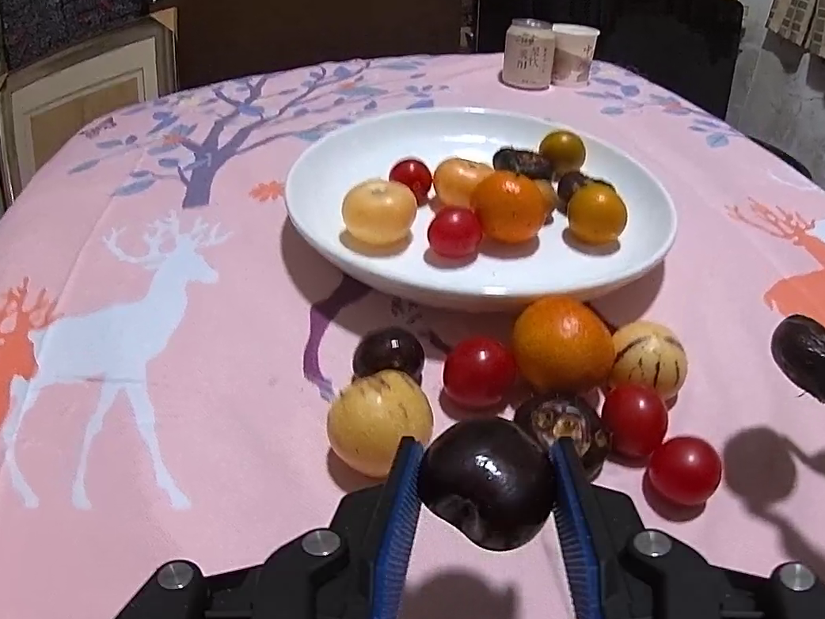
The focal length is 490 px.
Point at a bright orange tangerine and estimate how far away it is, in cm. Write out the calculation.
Position in the image: (561, 343)
Opposite edges: (510, 344), (613, 344)
Span in the image = 613 - 510 = 103 px
Real span ~ 4.5 cm
Depth = focal length * real span / span in the image = 490 * 4.5 / 103 = 21.4 cm
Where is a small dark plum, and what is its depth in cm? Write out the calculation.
Position in the image: (389, 355)
Opposite edges: (355, 350), (424, 357)
Span in the image = sqrt((424 - 355)**2 + (357 - 350)**2) = 69 px
Real span ~ 3.1 cm
Depth = focal length * real span / span in the image = 490 * 3.1 / 69 = 22.0 cm
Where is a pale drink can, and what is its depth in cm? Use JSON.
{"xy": [530, 53], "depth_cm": 54.5}
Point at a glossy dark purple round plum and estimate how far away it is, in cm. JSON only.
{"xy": [488, 484], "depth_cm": 10.3}
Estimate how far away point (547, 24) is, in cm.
54.9
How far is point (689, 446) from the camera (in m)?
0.18
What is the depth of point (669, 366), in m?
0.21
